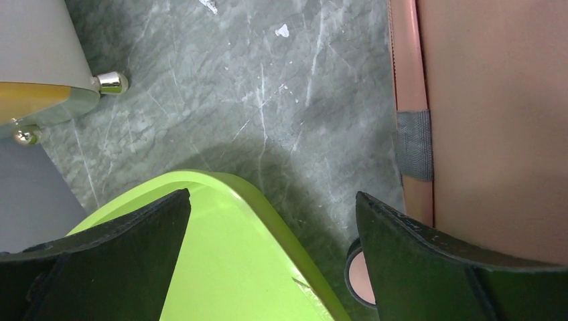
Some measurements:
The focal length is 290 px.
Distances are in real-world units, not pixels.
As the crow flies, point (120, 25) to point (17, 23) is 11.7cm.
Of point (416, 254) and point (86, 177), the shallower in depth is point (416, 254).
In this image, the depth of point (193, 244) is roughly 33.2cm.
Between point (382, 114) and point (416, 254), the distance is 19.1cm.
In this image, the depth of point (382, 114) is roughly 25.4cm.
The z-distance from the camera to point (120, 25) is 28.9cm.
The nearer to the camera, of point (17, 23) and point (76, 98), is point (17, 23).
